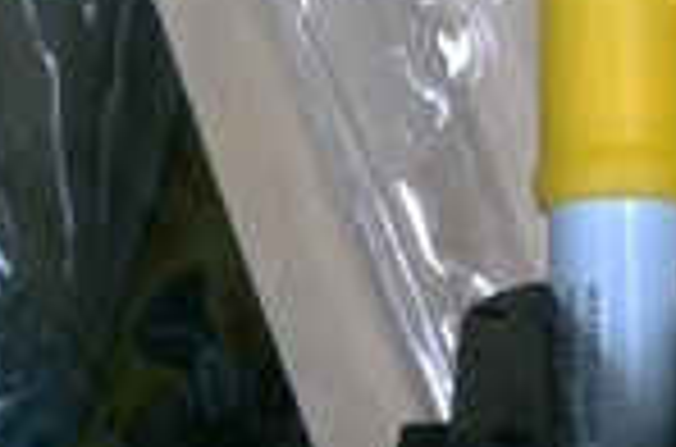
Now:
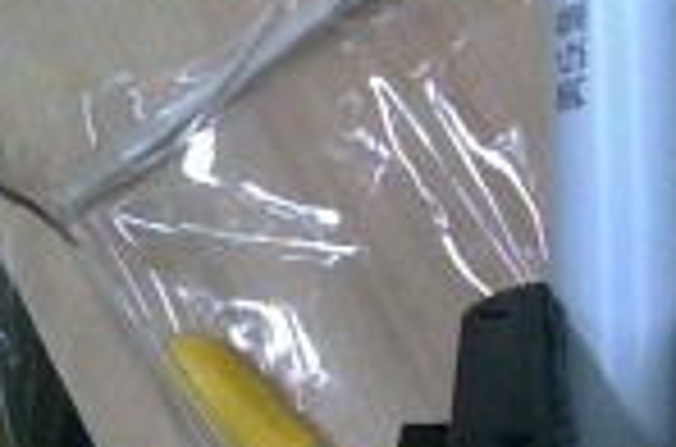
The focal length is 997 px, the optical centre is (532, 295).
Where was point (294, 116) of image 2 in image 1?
out of view
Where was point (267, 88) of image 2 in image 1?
out of view
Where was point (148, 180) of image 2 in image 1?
out of view
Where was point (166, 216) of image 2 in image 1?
out of view
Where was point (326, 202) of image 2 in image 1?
out of view
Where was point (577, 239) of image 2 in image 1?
moved
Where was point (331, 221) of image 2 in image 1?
out of view
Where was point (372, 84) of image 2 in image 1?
out of view
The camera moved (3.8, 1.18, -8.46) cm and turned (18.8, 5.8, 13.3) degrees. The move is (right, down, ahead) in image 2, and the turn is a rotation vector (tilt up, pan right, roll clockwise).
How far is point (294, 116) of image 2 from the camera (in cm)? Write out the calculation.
In image 1: out of view, so can't triangulate
Depth ≈ 27.6 cm
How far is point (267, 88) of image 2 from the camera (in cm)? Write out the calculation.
In image 1: out of view, so can't triangulate
Depth ≈ 27.7 cm
